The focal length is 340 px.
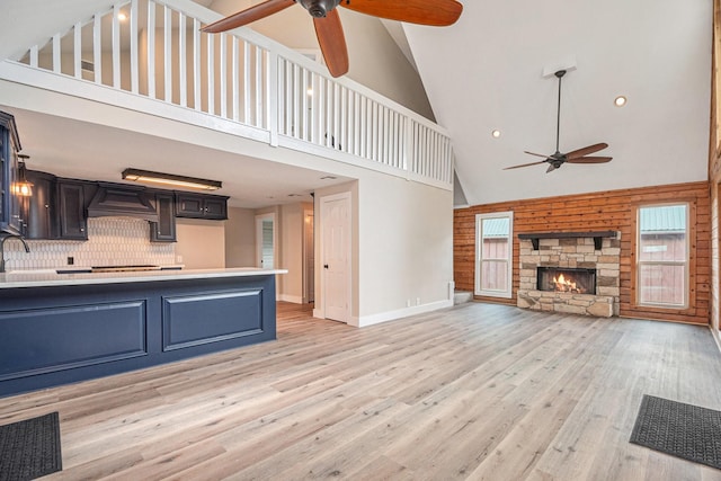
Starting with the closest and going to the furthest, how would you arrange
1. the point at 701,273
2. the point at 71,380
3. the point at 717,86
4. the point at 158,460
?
the point at 158,460
the point at 71,380
the point at 717,86
the point at 701,273

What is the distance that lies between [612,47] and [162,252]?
801 centimetres

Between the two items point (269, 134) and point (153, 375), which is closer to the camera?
point (153, 375)

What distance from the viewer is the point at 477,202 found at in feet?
27.4

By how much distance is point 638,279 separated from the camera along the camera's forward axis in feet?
21.0

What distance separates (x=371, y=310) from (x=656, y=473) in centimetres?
392

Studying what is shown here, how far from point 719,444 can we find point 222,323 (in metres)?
4.36

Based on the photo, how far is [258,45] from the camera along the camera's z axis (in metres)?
4.02

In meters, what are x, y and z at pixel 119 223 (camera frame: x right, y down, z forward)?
(-4.21, -0.30, 5.96)

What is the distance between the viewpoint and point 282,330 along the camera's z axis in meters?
5.09

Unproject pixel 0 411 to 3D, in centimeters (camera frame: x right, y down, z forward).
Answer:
(-273, 130, 258)

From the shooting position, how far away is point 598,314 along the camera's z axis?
21.0 ft

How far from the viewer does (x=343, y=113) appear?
16.9 ft

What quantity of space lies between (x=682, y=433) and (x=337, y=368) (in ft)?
8.71

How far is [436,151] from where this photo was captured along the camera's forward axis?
22.8 feet

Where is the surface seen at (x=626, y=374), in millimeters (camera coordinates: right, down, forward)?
(2646, 1332, 3385)

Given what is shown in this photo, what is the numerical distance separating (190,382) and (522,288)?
6775 millimetres

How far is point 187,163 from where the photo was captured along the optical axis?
170 inches

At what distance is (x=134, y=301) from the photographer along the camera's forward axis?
344 cm

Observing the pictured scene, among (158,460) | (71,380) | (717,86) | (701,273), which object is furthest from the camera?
(701,273)

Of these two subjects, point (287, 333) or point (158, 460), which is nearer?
point (158, 460)

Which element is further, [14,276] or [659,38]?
[659,38]

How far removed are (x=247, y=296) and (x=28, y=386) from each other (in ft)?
6.73
